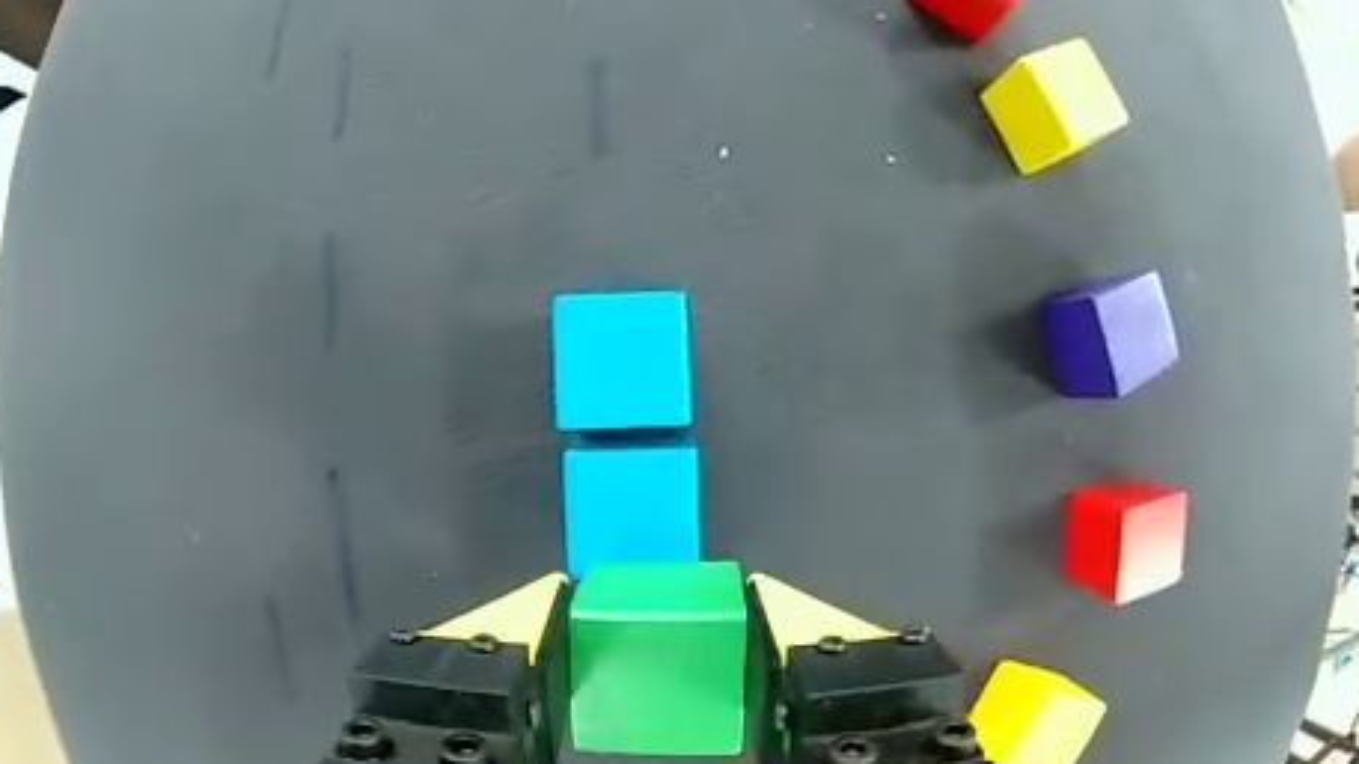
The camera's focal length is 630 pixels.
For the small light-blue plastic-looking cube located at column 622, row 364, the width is 3.0 cm.
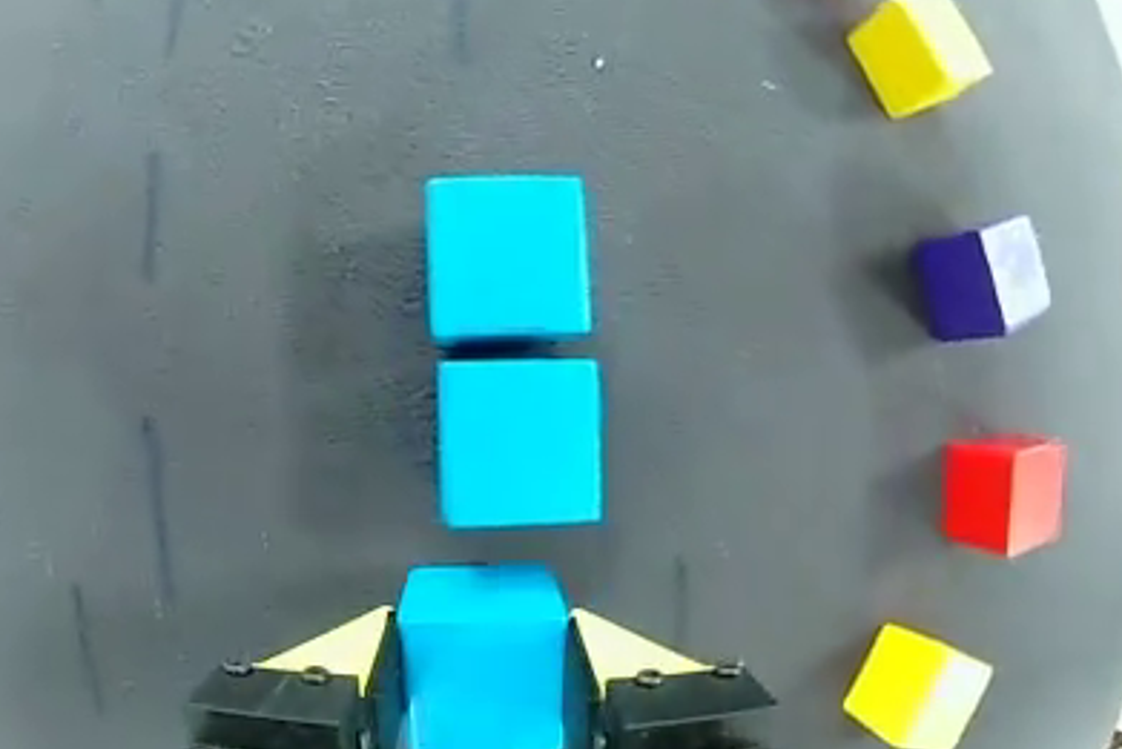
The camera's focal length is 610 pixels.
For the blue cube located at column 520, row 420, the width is 3.0 cm.
